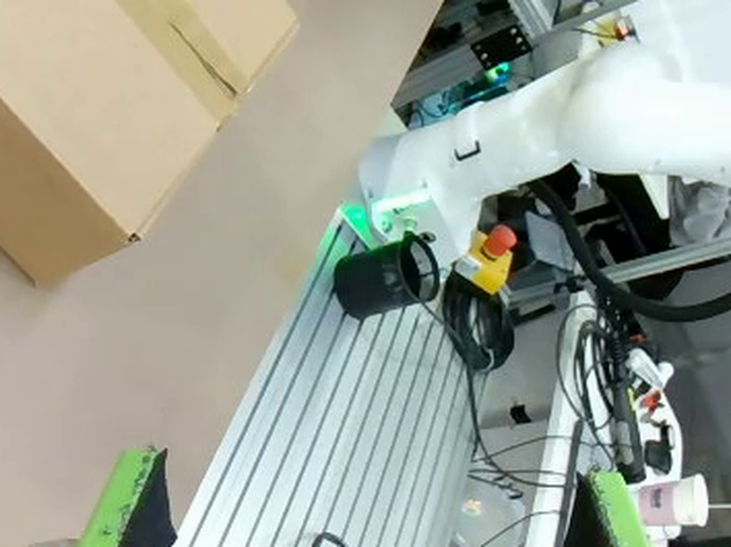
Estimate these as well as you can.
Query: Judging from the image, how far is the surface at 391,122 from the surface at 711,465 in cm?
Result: about 237.7 centimetres
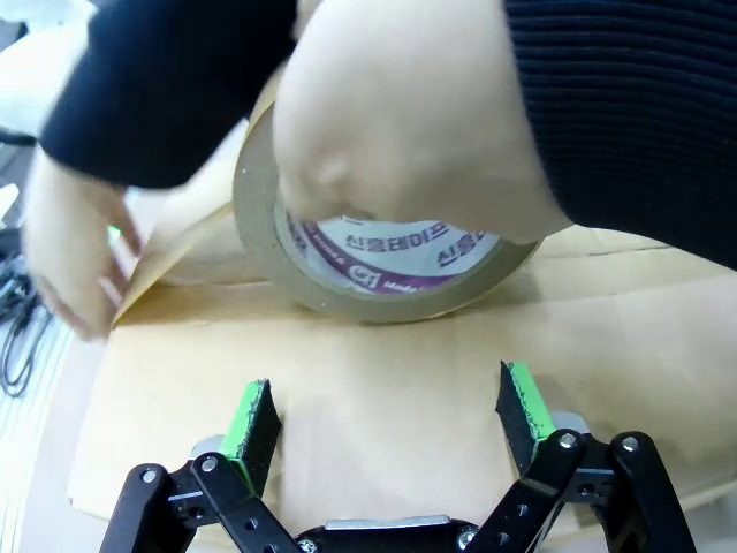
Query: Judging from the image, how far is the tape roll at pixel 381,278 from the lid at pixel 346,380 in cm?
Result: about 4.2 centimetres
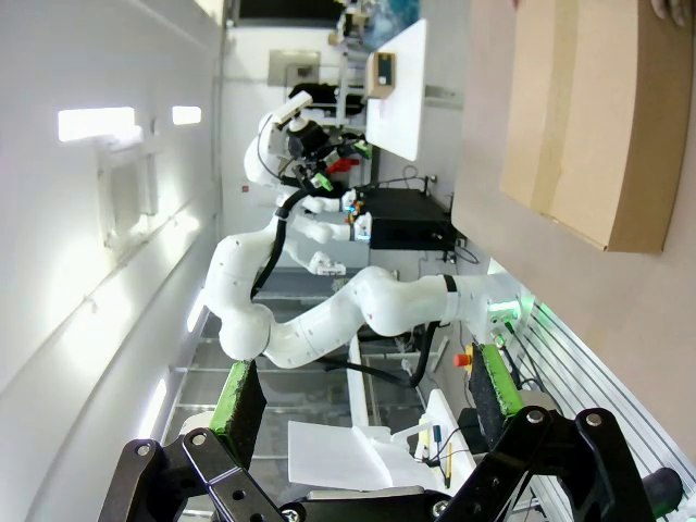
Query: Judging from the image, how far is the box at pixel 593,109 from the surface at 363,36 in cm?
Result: about 407.2 centimetres
